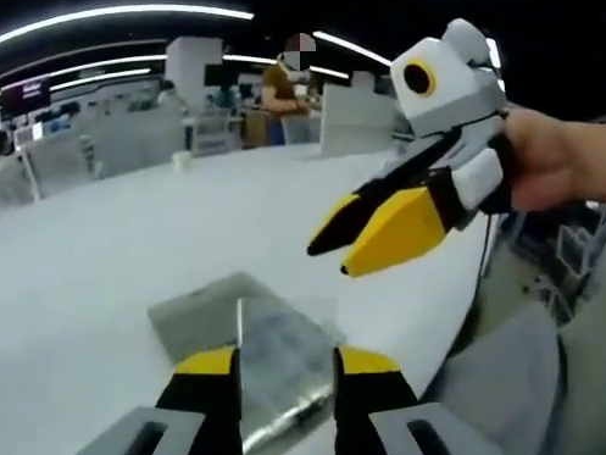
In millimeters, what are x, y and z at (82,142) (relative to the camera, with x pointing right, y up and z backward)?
(-1127, 463, -923)

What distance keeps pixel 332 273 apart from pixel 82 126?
138.3 centimetres

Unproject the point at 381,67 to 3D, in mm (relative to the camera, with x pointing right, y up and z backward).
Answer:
(1687, 3332, -4511)

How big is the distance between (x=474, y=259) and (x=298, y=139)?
4.329 feet

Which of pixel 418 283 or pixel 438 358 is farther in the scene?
pixel 418 283

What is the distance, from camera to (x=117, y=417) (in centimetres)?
17.2

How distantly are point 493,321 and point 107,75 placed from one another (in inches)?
244.07

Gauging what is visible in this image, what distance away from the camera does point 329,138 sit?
3.988ft

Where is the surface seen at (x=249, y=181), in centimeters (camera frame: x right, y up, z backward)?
(-18.2, 16.0, -86.7)

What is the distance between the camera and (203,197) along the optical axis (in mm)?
715

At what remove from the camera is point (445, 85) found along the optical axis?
0.133 metres

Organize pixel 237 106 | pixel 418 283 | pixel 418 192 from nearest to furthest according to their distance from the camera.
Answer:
pixel 418 192, pixel 418 283, pixel 237 106

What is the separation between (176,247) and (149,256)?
0.061m

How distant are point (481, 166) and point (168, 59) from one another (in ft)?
17.650

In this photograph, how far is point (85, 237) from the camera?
46.6cm

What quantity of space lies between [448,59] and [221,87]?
426.6 centimetres

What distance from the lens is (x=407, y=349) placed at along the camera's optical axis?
0.320m

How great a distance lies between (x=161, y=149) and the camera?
1.151 metres

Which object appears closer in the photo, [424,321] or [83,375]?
[83,375]

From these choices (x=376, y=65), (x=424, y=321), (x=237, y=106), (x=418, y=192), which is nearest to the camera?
(x=418, y=192)

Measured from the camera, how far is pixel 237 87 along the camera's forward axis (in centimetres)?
368.6

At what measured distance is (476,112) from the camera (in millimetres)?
128

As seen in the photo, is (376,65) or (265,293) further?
(376,65)
